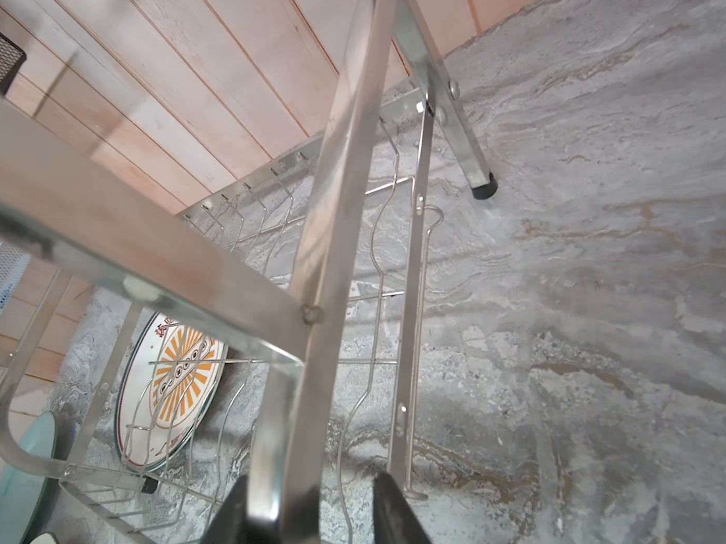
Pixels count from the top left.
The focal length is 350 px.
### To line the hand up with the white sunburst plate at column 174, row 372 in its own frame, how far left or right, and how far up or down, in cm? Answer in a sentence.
In the end effector's frame, pointing the fingers straight at the white sunburst plate at column 174, row 372 calls for a shift of 16.5 cm to the left and 16.6 cm down.

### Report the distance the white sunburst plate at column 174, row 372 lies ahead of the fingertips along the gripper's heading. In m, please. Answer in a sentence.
Along the tool axis, the white sunburst plate at column 174, row 372 sits beyond the tool tip by 0.260 m.

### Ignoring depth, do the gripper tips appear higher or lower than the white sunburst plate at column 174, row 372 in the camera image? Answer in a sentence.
The gripper tips are lower in the camera image.

